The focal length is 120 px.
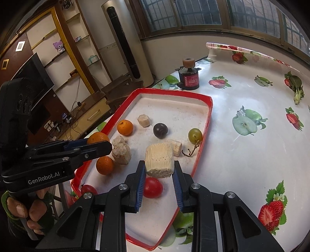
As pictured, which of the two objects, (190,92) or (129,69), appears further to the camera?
(129,69)

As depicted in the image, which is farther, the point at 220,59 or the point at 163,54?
the point at 163,54

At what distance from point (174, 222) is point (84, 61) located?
6.941 ft

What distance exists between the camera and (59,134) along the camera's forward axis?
4.165ft

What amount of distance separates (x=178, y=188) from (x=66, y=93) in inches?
83.20

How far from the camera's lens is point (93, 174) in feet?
0.707

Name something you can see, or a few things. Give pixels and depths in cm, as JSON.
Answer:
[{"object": "pale sugarcane chunk", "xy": [159, 161], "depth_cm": 10.8}]

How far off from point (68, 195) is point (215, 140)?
1.045 feet

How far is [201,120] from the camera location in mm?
236

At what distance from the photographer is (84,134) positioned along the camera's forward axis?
5.032 feet

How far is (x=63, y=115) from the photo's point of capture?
1332mm

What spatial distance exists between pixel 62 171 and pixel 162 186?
0.431 ft

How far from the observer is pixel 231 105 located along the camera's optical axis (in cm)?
24.5

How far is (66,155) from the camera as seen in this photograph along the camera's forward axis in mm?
88

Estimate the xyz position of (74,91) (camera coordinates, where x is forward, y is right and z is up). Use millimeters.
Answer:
(1498, -1368, 690)

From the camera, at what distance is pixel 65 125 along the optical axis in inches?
54.00

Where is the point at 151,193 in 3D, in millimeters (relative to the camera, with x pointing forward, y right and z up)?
(149, -10, -82)

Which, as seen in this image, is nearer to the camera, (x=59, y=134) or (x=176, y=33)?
(x=176, y=33)
